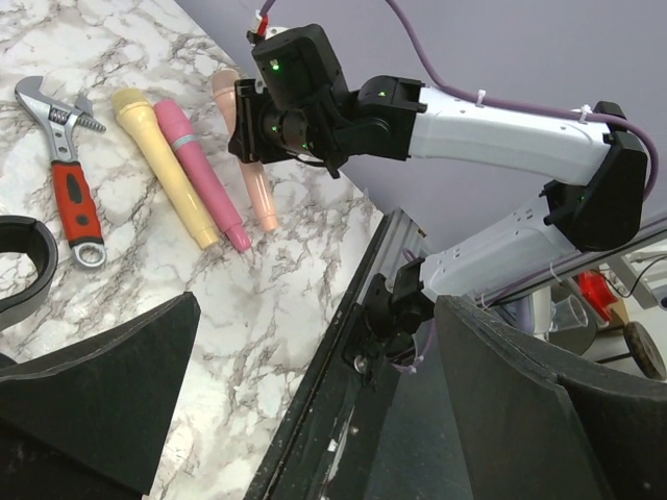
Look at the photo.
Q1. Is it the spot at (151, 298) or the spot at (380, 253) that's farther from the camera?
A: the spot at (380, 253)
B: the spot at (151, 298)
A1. A

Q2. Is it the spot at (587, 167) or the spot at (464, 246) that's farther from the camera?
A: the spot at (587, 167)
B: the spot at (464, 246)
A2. B

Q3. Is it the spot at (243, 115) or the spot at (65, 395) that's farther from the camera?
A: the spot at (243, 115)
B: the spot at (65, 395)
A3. A

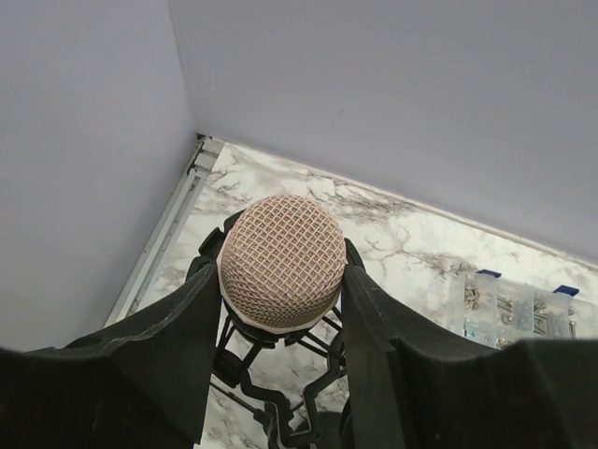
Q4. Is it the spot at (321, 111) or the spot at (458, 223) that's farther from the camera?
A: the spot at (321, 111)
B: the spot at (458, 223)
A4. B

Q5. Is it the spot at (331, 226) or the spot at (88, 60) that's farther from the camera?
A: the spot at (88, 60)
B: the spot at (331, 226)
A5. A

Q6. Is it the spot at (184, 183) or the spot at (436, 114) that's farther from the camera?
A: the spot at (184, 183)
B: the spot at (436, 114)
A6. A

